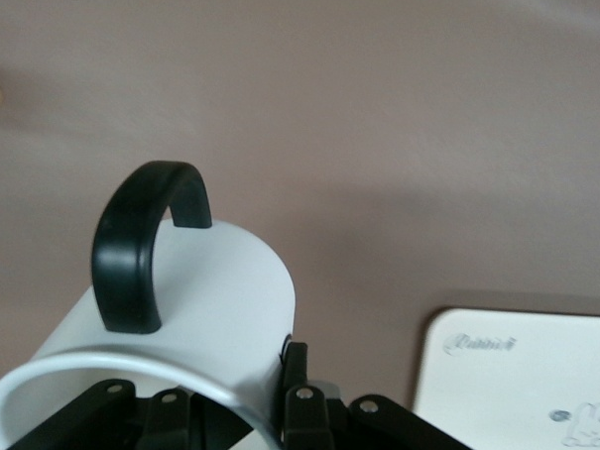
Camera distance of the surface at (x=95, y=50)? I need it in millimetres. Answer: roughly 370 mm
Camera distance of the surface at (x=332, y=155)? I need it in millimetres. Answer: roughly 406 mm
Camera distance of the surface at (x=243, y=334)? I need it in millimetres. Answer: roughly 128 mm
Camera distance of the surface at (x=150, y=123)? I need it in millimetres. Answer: roughly 385 mm
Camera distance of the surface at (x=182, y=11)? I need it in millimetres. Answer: roughly 372 mm
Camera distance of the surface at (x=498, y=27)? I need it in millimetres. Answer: roughly 400 mm
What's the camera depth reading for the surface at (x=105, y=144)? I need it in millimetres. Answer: roughly 384 mm
